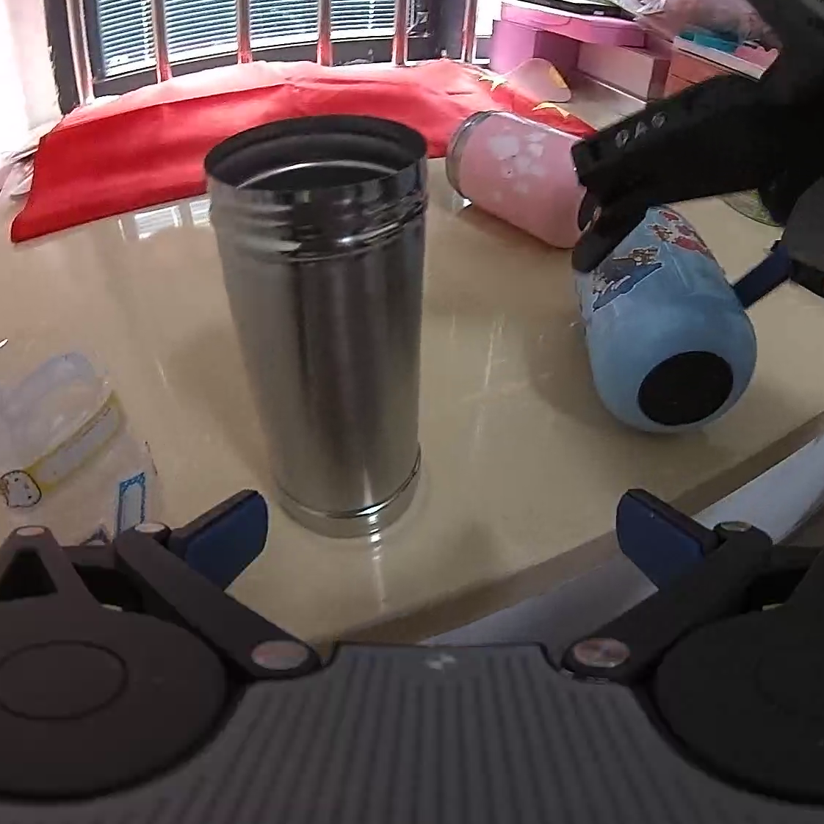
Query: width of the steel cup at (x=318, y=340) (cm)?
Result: 5.7
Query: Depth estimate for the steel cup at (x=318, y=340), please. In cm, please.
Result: 15.4
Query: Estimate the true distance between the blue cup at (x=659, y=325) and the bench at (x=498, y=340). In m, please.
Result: 0.117
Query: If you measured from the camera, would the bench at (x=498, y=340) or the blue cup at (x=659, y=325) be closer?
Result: blue cup
